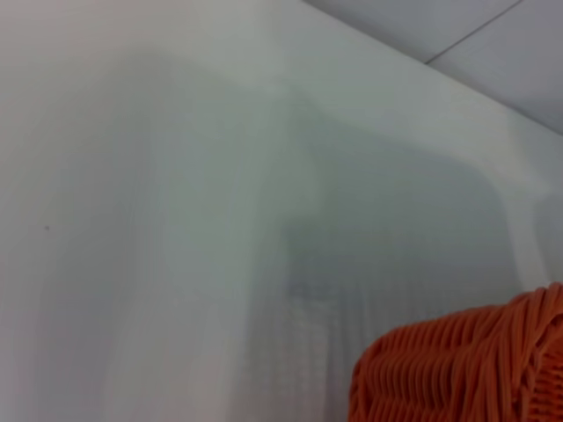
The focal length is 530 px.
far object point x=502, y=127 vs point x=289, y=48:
Point x=502, y=127
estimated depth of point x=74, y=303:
24.1 centimeters
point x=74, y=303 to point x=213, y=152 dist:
11.2 centimeters
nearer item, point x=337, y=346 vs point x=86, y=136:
Point x=86, y=136
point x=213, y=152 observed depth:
30.4 centimeters
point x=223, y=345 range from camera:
27.4 centimeters
